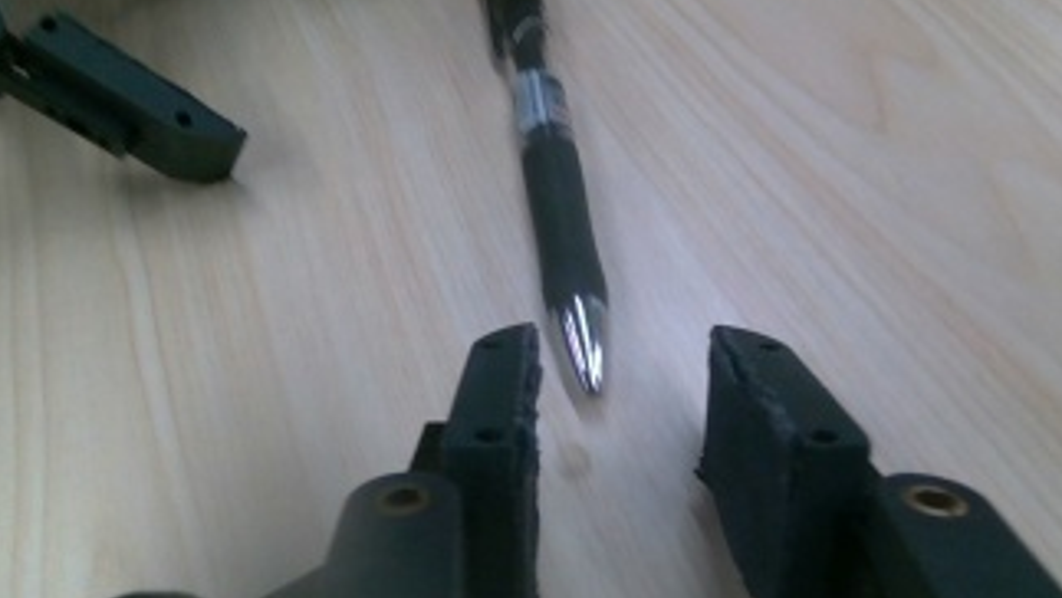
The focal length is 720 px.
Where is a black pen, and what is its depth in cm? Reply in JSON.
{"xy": [573, 280], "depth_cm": 13.1}
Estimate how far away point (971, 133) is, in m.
0.144
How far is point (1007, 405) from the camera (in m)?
0.116
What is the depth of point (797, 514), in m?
0.070
